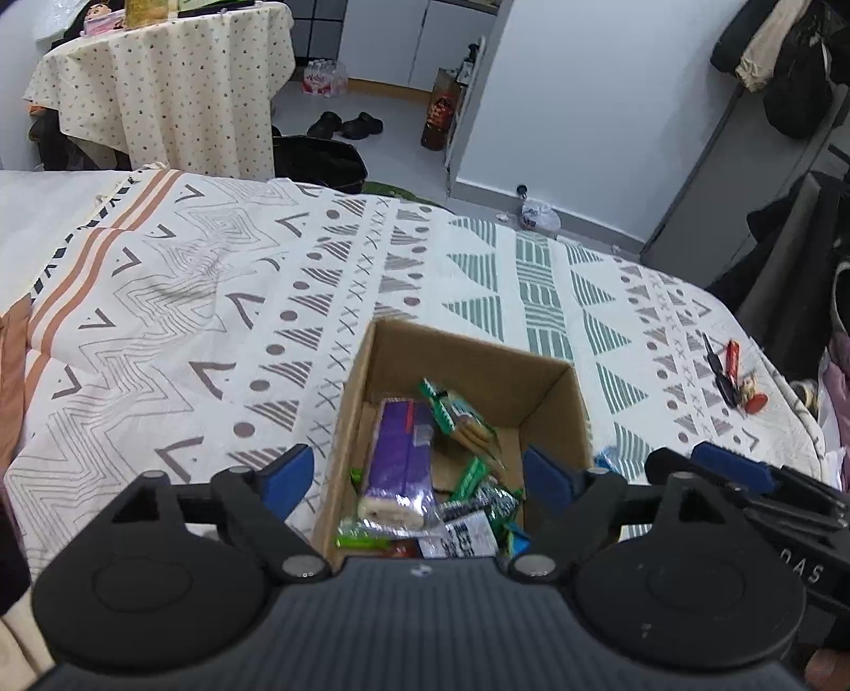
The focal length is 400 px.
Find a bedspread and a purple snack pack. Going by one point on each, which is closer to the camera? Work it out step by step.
Bedspread: pixel (199, 322), depth ≈ 35.1 cm
Purple snack pack: pixel (397, 500), depth ≈ 22.9 cm
Compare the depths: 22.9 < 35.1
Closer to the camera: purple snack pack
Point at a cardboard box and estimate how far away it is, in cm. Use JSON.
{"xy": [529, 397], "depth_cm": 31.7}
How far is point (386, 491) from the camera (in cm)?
23.2
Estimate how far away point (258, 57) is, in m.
0.565
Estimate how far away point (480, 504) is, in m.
0.252
